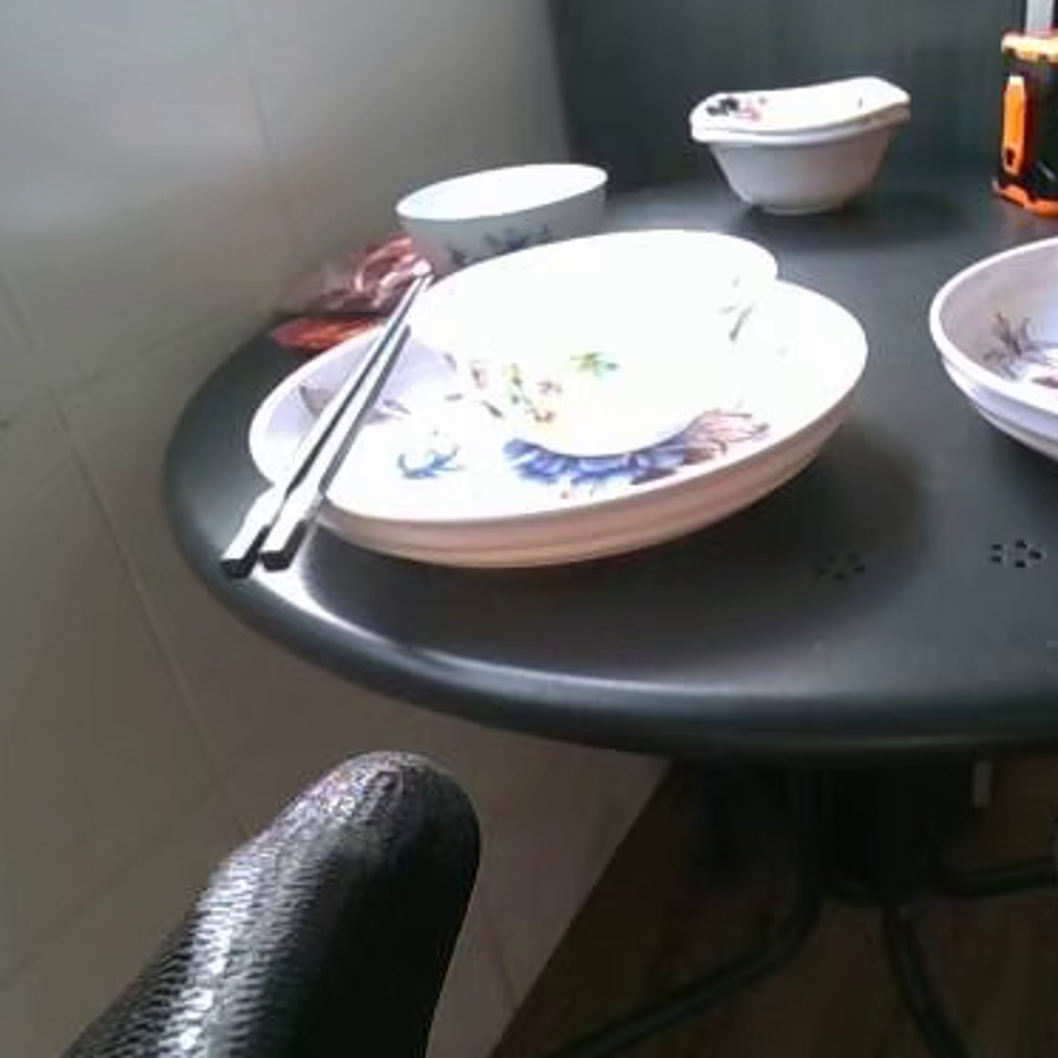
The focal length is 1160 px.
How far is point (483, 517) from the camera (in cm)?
32.4
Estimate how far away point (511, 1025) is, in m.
1.068
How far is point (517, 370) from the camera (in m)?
0.375
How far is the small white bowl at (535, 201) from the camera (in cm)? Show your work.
Physical size ≈ 10.2 cm
Edge pixels: (409, 236), (606, 182)
Apparent size = √((606 − 409)² + (236 − 182)²) = 204 px
Distance = focal length × physical size ÷ apparent size = 1160 × 10.2 ÷ 204 = 58.0 cm
